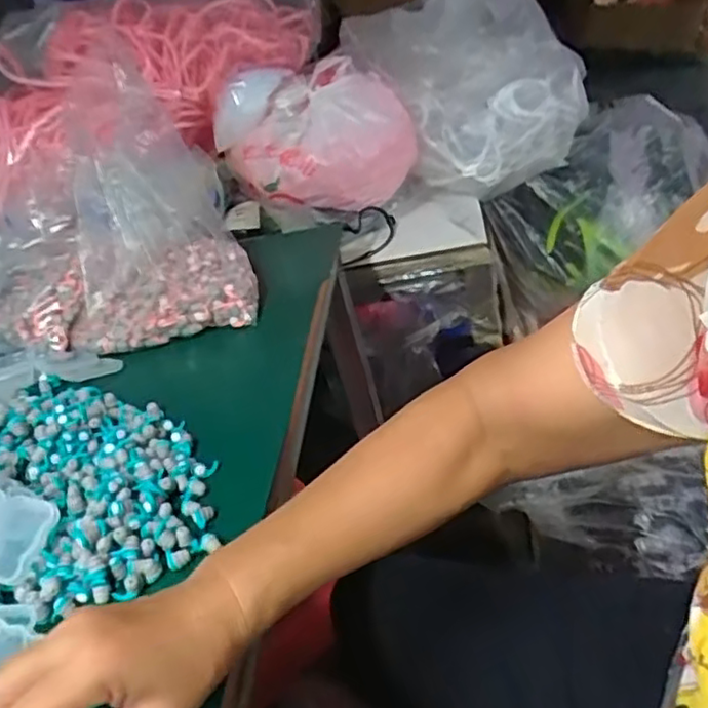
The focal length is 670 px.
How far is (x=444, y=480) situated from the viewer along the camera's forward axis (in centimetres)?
38.4

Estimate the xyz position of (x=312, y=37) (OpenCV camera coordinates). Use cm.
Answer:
(-6.7, -51.4, 108.9)

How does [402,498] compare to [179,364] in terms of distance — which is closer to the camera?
[402,498]

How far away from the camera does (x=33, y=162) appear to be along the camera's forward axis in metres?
0.82

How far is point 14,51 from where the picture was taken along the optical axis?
0.88 m

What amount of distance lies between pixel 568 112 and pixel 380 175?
287 mm

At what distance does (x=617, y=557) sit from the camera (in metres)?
0.85

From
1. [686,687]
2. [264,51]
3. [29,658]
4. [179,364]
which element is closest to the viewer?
[29,658]

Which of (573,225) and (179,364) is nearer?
(179,364)

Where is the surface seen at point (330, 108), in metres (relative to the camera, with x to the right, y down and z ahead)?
(-0.030, -0.318, 0.868)

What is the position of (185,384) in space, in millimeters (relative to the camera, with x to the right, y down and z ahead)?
(-181, 32, 720)

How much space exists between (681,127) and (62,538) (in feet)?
3.02

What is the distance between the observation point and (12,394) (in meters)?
0.65

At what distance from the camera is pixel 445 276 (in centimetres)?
89.5

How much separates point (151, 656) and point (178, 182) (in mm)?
615

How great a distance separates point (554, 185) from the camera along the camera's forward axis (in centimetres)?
90.0

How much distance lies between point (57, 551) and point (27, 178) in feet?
1.73

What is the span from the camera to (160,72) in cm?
89.4

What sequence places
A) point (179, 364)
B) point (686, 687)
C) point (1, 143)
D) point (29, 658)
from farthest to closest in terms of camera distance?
point (1, 143) → point (179, 364) → point (686, 687) → point (29, 658)

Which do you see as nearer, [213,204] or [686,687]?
[686,687]

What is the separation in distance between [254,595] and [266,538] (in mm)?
32

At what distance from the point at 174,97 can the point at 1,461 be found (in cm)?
57.1

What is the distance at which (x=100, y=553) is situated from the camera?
43.8 centimetres
